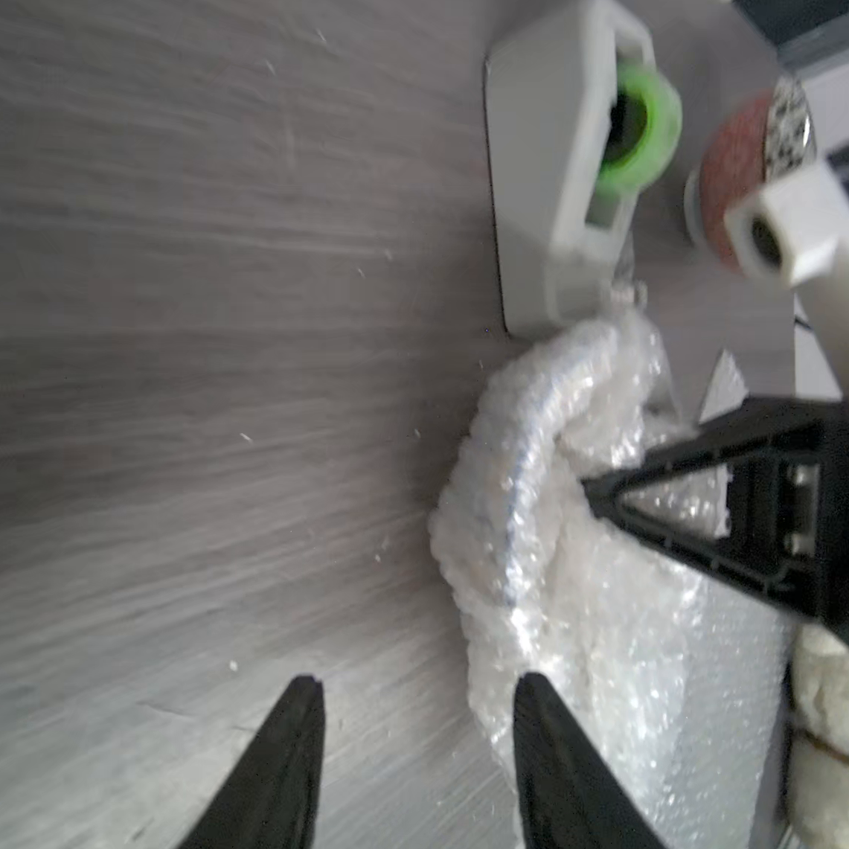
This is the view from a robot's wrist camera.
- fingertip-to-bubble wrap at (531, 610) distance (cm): 7.2
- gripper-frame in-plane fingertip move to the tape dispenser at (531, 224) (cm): 5.1 to the right and 6.5 up
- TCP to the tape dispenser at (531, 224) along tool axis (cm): 15.2
